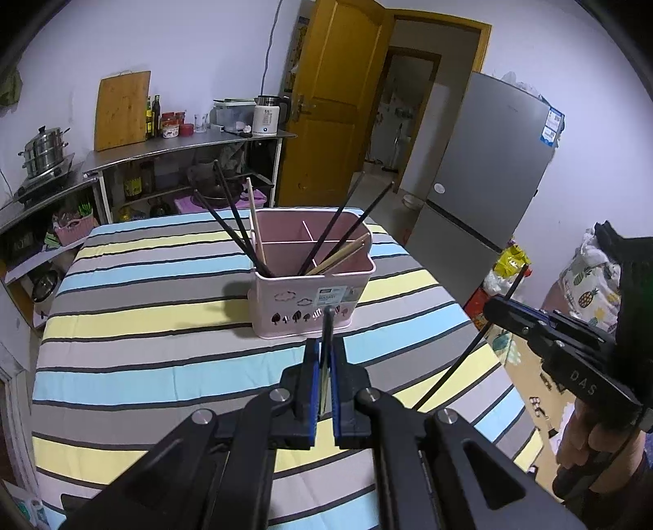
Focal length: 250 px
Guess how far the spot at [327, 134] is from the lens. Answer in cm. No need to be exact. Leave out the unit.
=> 162
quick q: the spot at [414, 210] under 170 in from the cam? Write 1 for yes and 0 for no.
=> 1
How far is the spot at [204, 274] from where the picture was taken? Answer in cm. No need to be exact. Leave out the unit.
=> 38
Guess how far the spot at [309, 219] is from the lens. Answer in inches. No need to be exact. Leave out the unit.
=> 13
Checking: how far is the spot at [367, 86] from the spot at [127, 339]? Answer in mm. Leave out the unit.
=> 2136
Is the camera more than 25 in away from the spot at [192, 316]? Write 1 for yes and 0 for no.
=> 0
